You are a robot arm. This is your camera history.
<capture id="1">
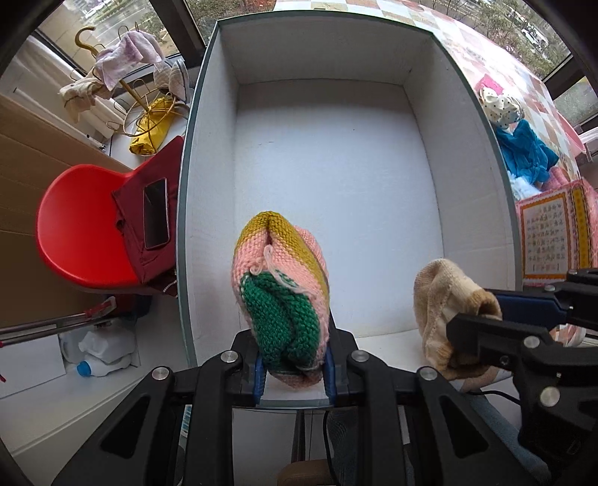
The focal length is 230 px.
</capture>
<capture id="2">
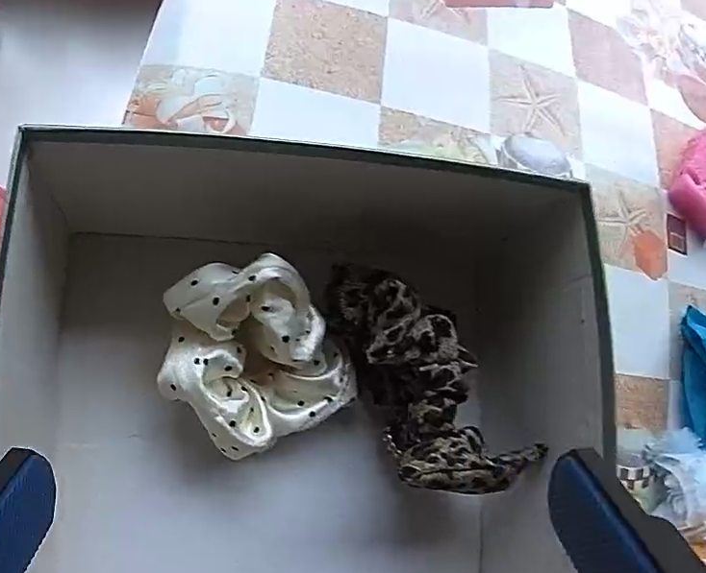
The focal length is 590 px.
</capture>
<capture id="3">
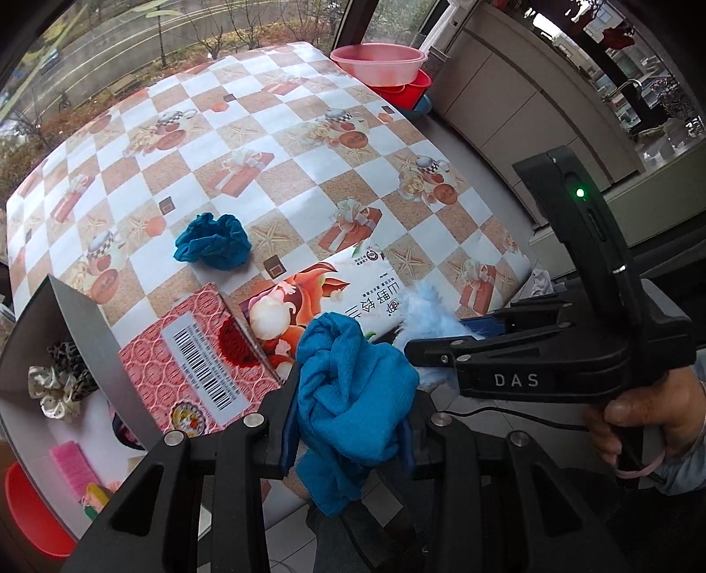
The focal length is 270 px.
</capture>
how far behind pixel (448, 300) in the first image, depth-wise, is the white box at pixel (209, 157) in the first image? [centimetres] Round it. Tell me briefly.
I'd say 4 cm.
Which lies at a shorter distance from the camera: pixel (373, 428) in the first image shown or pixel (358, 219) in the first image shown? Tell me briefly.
Pixel (373, 428) in the first image shown is nearer the lens.
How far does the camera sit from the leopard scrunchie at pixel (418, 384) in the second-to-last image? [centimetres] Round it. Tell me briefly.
That's 23 cm.
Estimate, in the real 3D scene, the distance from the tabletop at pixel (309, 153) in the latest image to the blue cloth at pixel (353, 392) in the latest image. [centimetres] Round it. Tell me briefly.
Just about 38 cm.
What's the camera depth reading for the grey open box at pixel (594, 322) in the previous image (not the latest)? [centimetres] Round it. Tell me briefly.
Depth: 21 cm.
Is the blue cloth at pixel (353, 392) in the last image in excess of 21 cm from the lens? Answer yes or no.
No.
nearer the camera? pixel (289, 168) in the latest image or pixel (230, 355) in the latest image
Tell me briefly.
I'd say pixel (230, 355) in the latest image.
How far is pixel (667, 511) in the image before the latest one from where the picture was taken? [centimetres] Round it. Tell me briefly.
It's roughly 27 cm from the lens.
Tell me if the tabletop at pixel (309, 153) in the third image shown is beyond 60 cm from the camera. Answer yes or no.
No.
